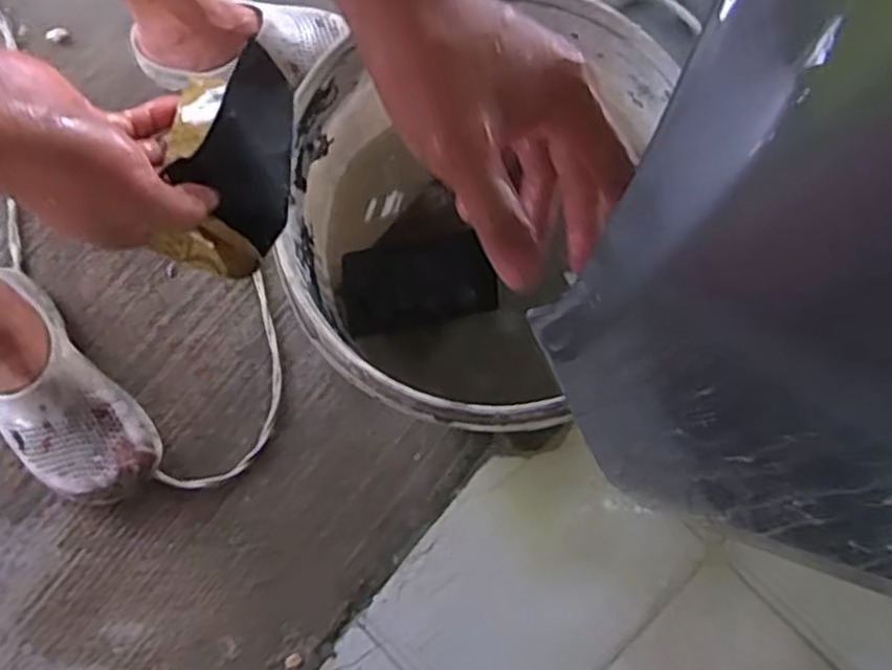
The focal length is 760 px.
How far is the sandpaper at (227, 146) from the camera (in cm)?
38.8
